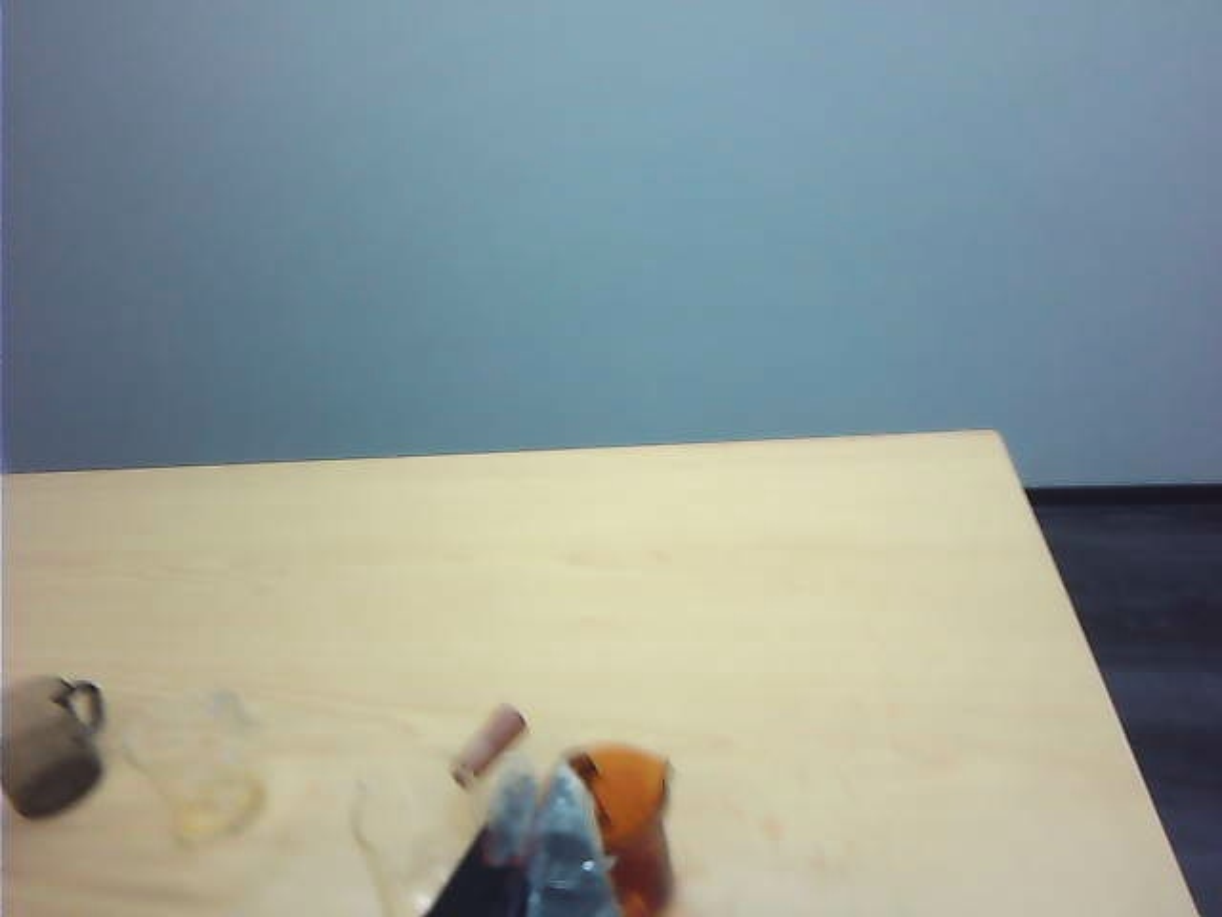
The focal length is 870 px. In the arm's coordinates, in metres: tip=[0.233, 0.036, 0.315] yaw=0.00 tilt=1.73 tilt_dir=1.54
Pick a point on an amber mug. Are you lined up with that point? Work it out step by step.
Amber mug: at (627, 841)
Where the gripper would land if lowered straight down: below the picture
Offset right in the picture ≈ -0.024 m
Offset up in the picture ≈ 0.208 m
Picture right, in the arm's axes = (cos(yaw), sin(yaw)) = (cos(0.00), sin(0.00)) = (1.000, 0.000)
Picture up, in the arm's axes = (-sin(yaw), cos(yaw)) = (0.000, 1.000)
Move = offset right * picture right + offset up * picture up = -0.024 * (1.000, 0.000) + 0.208 * (0.000, 1.000) = (-0.024, 0.208) m
Goal = tip + move = (0.233, 0.036) + (-0.024, 0.208) = (0.209, 0.244) m
Distance to move = sqrt((-0.024)^2 + 0.208^2) = 0.209 m
Lined up (within 0.02 m)? 0.209 >= 0.02, so no
